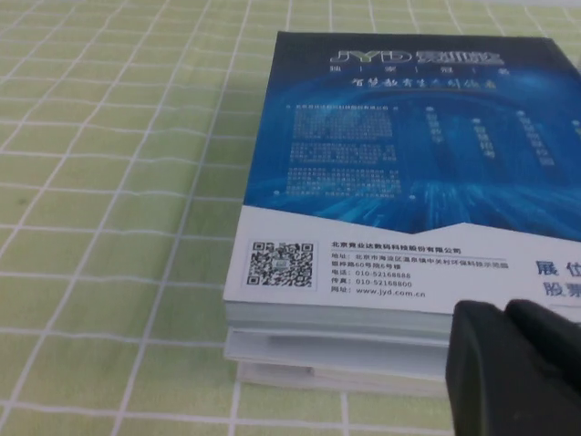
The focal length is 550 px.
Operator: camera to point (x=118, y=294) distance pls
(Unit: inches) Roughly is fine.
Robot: 11 inches
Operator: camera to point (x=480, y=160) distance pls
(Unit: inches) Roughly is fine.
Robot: 12 inches
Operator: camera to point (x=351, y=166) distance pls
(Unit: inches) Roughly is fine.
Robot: 11 inches
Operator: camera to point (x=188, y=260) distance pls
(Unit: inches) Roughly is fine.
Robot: 12 inches
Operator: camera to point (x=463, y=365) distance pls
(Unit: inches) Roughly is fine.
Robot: 4 inches
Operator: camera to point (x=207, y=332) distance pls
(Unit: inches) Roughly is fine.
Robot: 11 inches
